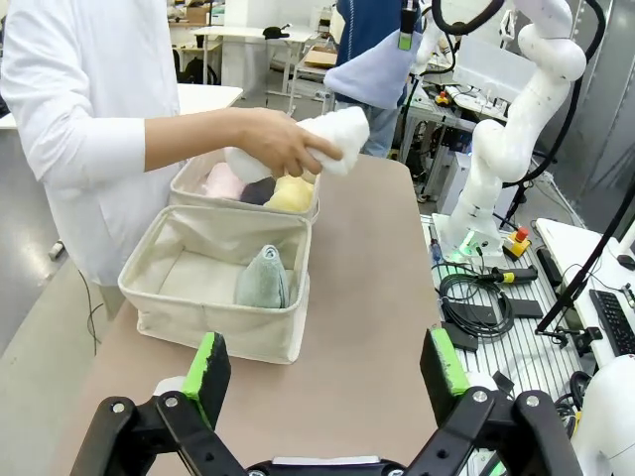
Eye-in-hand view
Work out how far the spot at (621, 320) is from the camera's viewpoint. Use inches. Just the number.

31.4

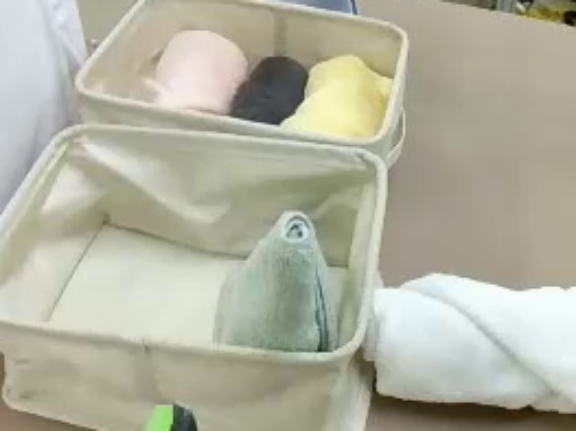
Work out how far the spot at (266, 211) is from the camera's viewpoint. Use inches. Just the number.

26.8

